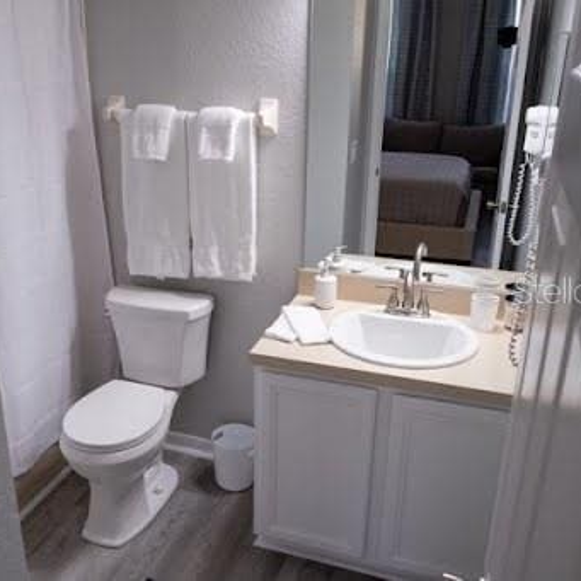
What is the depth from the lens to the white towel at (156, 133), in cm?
225.8
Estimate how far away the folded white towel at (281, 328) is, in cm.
203.1
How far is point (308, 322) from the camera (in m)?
2.065
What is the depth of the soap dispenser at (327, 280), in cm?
221.1
